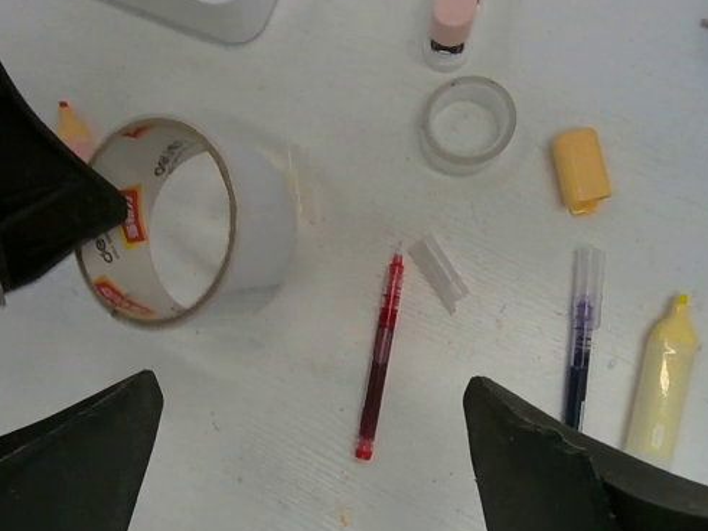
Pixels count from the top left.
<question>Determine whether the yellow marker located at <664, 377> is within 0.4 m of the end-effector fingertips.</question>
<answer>yes</answer>
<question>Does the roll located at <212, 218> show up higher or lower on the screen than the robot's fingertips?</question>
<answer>The roll located at <212, 218> is higher in the picture.</answer>
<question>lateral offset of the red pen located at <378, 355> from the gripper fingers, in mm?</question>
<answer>Best guess: 30 mm to the right.</answer>
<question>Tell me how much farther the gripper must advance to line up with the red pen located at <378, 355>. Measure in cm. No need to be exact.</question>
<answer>Roughly 11 cm.</answer>
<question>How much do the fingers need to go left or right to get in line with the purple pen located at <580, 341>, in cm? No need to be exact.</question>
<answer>About 14 cm to the right, I think.</answer>
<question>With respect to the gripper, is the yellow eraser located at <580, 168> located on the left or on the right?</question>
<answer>It's right for the yellow eraser located at <580, 168>.</answer>
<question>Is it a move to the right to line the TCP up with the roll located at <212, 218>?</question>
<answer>no</answer>
